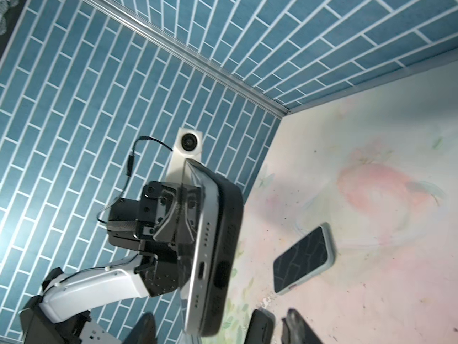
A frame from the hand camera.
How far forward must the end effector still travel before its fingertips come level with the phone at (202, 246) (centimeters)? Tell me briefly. Approx. 2.0 cm.
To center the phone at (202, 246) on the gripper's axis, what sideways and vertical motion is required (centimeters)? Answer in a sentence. That's 0.4 cm to the left and 1.8 cm up.
